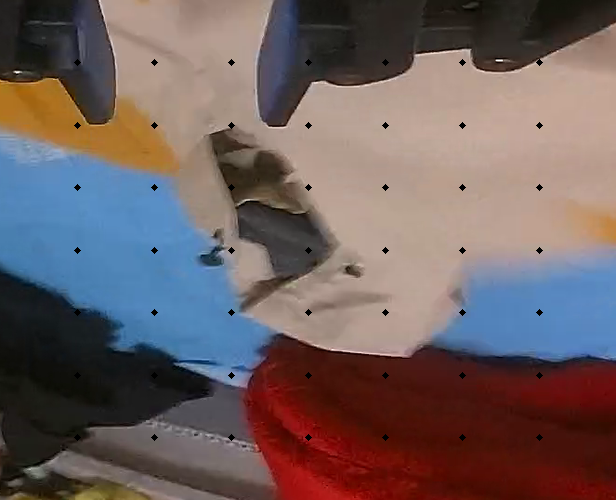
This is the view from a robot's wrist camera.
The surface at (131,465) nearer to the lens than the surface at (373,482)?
No.
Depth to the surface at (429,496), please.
Approx. 62.3 cm.
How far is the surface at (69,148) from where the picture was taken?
Approx. 62.5 cm.
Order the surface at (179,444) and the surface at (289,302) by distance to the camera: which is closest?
The surface at (289,302).
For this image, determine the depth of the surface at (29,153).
Approx. 65.0 cm.
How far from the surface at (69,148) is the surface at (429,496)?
Approx. 47.4 cm.
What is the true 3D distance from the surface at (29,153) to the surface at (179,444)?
Approx. 81.0 cm.
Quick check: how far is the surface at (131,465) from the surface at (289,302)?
Approx. 77.6 cm.
